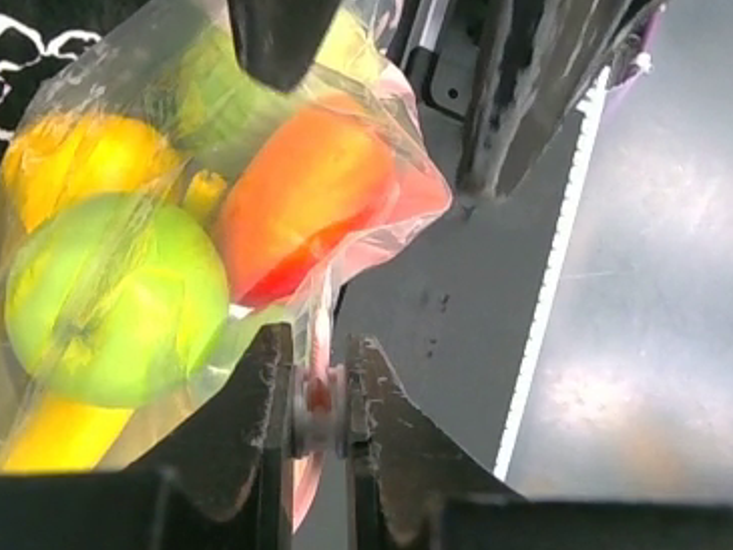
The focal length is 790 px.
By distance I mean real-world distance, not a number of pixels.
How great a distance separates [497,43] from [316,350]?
0.061 m

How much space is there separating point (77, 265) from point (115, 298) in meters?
0.019

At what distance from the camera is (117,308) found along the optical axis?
10.20 inches

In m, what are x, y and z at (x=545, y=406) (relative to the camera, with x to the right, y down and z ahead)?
(0.106, 0.078, 0.476)

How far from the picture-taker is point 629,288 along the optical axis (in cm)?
50.2

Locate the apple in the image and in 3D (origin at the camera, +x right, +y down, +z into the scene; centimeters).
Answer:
(115, 300), at (-8.4, 0.8, 26.0)

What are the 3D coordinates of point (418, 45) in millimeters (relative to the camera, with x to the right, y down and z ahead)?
(30, -134, 452)

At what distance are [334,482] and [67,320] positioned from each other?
0.684ft

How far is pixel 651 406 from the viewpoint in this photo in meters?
0.505

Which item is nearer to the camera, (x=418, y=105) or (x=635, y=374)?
(x=418, y=105)

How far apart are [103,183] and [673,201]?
0.376 metres

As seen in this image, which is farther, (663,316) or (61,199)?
(663,316)

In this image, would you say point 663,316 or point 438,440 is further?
point 663,316

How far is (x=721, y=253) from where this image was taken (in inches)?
20.93

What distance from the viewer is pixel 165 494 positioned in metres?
0.041

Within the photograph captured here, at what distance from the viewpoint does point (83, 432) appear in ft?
0.890

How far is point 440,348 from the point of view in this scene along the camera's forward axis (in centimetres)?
45.1

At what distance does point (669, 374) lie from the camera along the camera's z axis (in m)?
0.512
